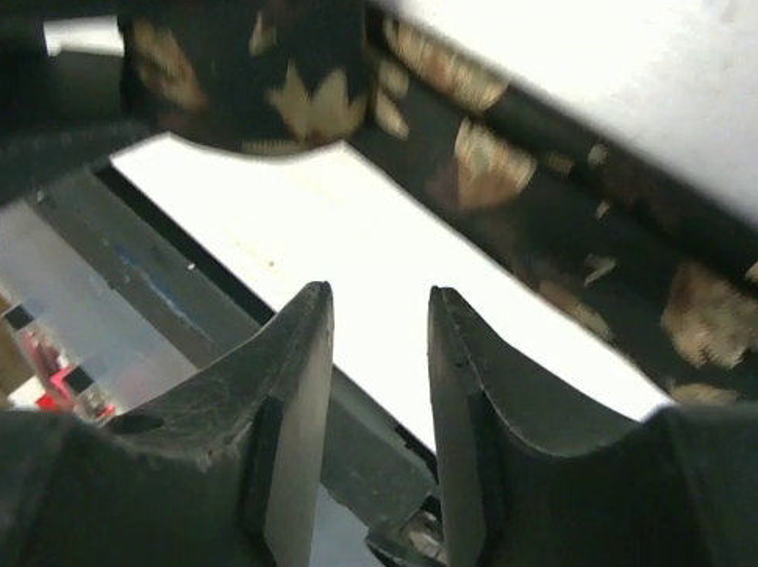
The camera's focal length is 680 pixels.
Query: would 1.8 centimetres of forward travel leave the gripper short of the fabric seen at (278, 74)
Result: yes
Query: Sighting down the gripper, is the fabric within 1.7 centimetres of that line?
Result: no
